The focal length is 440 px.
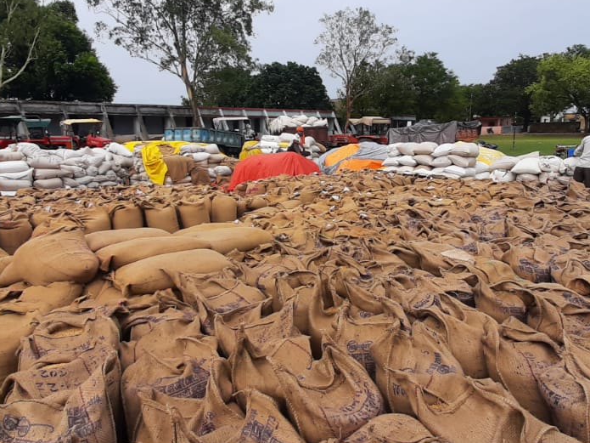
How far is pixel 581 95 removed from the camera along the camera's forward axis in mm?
31420

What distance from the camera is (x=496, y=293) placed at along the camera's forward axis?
2169 mm

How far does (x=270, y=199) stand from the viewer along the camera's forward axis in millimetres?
5481

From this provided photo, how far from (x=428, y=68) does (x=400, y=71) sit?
6.46 m

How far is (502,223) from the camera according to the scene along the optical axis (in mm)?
3651

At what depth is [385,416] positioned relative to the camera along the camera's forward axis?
4.50 ft

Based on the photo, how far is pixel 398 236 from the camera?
3489 millimetres

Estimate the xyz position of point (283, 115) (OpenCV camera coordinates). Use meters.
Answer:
(-0.60, -7.03, 28.73)

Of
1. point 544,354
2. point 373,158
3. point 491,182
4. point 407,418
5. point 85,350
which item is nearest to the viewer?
point 407,418

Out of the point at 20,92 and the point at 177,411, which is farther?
the point at 20,92

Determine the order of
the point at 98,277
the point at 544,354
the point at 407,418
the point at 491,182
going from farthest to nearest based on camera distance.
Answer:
1. the point at 491,182
2. the point at 98,277
3. the point at 544,354
4. the point at 407,418

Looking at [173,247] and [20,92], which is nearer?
[173,247]

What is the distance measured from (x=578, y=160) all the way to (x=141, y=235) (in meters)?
6.48

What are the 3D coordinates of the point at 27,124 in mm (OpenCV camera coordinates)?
(-10577, -3957, 18502)

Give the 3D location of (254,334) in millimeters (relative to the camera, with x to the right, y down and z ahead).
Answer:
(-166, 485, 1994)

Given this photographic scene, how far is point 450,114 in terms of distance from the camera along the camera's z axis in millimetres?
42926

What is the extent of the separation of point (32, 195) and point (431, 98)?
40.8 metres

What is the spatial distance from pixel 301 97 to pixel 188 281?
133ft

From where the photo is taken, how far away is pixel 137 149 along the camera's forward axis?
12.2 meters

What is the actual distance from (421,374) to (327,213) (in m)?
2.95

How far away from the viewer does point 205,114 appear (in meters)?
31.6

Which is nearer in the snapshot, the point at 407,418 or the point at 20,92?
the point at 407,418

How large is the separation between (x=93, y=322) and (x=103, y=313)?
0.07 m
